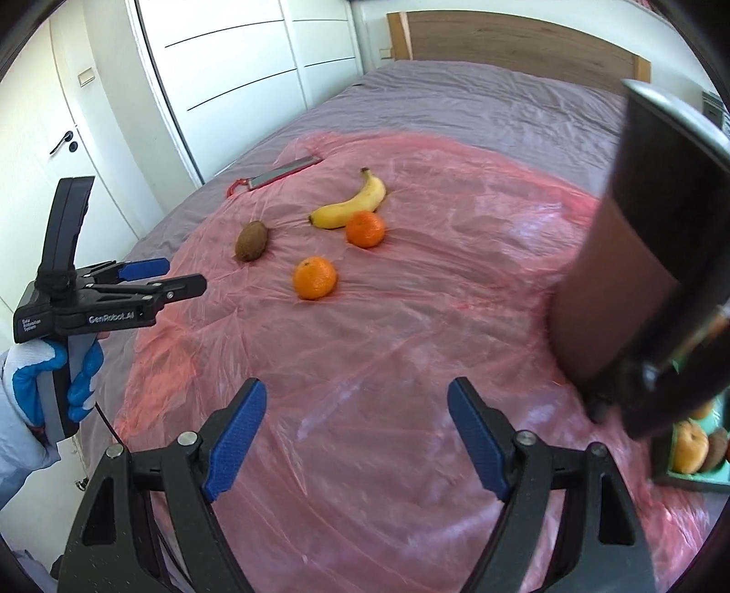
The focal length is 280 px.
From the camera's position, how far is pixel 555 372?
7.63 inches

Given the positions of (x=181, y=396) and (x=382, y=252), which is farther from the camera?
(x=382, y=252)

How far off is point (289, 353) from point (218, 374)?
76mm

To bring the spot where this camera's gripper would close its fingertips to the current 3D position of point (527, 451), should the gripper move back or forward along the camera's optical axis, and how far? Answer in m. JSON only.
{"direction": "back", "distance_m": 0.068}

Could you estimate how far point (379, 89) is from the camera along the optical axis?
3.063 feet

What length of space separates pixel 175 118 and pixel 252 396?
1.055m

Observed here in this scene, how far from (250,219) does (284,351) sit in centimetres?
26.2

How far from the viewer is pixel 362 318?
259mm

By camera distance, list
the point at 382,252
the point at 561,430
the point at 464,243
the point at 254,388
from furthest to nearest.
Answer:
the point at 382,252
the point at 464,243
the point at 561,430
the point at 254,388

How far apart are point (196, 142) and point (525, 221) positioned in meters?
1.050

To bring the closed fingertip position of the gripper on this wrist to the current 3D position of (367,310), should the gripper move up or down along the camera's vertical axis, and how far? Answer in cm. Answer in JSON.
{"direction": "up", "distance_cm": 3.2}

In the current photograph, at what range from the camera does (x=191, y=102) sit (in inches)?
26.72

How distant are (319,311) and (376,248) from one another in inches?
4.03

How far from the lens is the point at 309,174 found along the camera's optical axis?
460 millimetres

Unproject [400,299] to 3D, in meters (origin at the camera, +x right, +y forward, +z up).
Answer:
(0.042, 0.264, 0.006)

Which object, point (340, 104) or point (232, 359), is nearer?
point (232, 359)

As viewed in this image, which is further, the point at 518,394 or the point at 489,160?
the point at 489,160

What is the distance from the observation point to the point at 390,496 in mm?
159

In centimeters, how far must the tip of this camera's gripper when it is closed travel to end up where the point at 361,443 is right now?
8.7

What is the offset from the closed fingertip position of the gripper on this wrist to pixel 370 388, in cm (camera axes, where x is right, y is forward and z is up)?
(1.0, 8.6, -2.9)

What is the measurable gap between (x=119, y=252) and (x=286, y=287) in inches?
53.90

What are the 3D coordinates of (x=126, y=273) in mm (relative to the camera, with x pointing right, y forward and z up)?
(-228, 209, 32)

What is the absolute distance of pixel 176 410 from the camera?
22.1cm

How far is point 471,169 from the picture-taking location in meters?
0.360

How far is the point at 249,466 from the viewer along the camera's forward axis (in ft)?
0.601

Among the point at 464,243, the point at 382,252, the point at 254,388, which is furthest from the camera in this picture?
the point at 382,252

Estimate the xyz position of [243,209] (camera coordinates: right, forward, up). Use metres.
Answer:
(-0.192, 0.433, 0.163)
